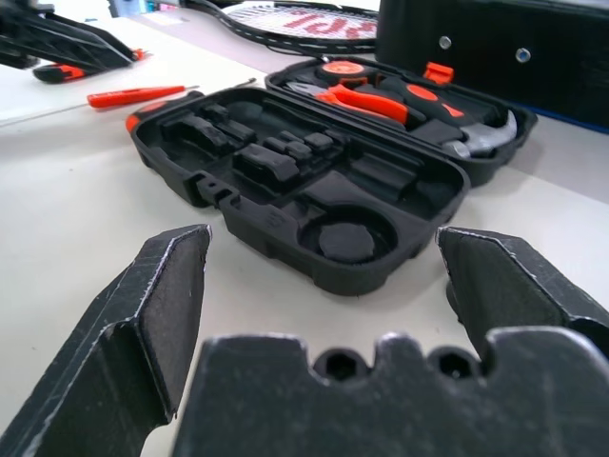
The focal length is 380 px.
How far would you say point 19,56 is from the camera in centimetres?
33.9

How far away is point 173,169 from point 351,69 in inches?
9.87

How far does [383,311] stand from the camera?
0.671 ft

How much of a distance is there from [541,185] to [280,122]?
227mm

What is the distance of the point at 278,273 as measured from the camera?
225mm

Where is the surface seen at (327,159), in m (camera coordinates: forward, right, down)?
(0.295, 0.021, -0.053)

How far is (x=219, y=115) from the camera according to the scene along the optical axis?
1.111ft

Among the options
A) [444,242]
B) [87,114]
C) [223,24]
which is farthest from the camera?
[223,24]

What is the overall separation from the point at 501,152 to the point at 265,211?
7.36 inches

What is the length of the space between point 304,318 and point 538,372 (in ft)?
0.525

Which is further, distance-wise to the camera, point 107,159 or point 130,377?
point 107,159

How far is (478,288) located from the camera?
0.275 ft

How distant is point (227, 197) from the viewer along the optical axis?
0.232 meters

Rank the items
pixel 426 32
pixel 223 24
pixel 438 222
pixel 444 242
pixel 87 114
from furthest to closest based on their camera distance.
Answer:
pixel 223 24 > pixel 426 32 > pixel 87 114 > pixel 438 222 > pixel 444 242

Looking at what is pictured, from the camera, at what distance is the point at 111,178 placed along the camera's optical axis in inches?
11.85

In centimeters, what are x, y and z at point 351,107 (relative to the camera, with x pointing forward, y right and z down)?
(33.6, 4.5, -10.7)

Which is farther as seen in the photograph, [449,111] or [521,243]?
[449,111]

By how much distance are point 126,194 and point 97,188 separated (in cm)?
2.7

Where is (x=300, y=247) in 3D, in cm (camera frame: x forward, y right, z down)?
(20.4, 0.0, 1.1)

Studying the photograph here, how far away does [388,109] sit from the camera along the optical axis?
349 millimetres

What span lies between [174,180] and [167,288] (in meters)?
0.213

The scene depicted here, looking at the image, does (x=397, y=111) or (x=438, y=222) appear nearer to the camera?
(x=438, y=222)

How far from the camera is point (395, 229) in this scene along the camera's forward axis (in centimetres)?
22.0
